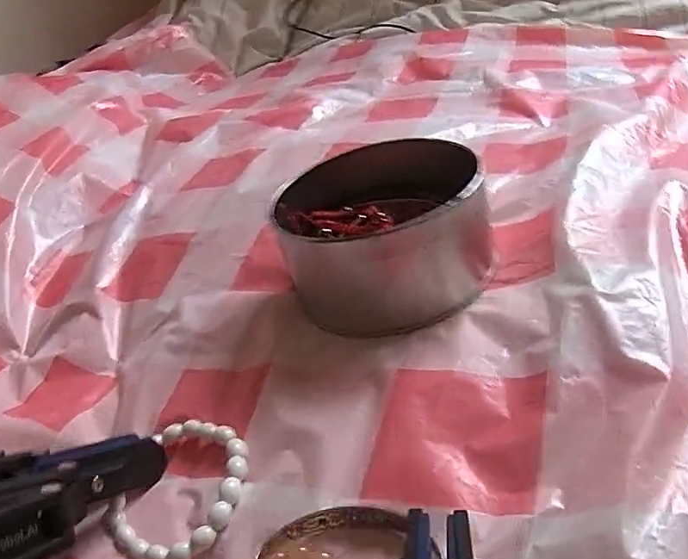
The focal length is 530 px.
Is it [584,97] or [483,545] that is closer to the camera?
[483,545]

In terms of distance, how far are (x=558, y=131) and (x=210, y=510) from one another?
321mm

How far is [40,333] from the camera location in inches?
13.27

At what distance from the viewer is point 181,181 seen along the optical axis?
0.414 metres

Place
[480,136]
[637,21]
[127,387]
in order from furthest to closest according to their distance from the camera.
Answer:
[637,21] → [480,136] → [127,387]

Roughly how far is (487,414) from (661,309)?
0.079 m

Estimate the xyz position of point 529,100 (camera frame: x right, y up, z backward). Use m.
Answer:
(0.145, 0.154, -0.403)

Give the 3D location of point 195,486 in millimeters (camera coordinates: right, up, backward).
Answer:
(-58, -74, -183)

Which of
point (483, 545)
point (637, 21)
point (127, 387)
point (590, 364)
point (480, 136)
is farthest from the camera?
point (637, 21)

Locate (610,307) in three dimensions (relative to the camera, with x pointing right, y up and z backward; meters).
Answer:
(0.099, -0.008, -0.180)

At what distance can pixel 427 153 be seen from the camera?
0.264 meters

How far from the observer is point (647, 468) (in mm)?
127

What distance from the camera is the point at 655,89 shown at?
1.165 feet

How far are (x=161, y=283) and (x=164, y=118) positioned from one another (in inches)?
12.19

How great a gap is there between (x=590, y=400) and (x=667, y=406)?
0.026m

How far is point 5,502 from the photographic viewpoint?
0.128 meters

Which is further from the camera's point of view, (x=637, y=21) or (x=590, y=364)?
(x=637, y=21)

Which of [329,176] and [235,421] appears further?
[329,176]

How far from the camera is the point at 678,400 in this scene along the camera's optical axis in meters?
0.141

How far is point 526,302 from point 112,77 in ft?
1.989

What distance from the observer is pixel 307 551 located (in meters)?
0.147

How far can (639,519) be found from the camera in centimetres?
11.5

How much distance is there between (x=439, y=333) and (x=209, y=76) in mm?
654
